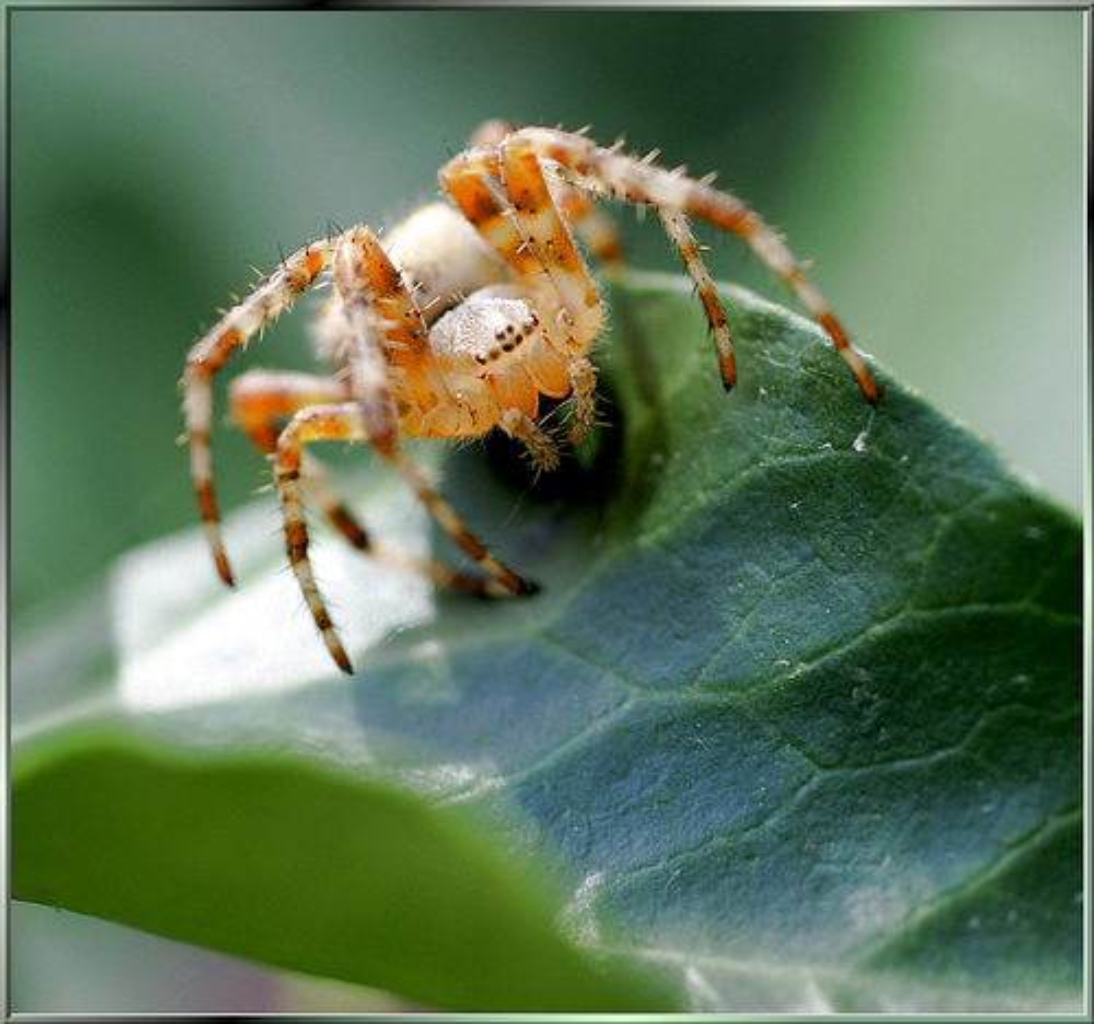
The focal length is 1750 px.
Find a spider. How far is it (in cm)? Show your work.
Pixel: (458, 331)
Opposite edges: (195, 489), (707, 180)
Size in pixels = √((707 - 195)² + (489 - 180)²) = 598 px
Physical size ≈ 1.5 cm
Depth = focal length × physical size / size in pixels = 1750 × 1.5 / 598 = 4.4 cm
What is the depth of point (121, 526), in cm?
5.1
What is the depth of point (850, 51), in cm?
5.3
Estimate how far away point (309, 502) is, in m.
0.044
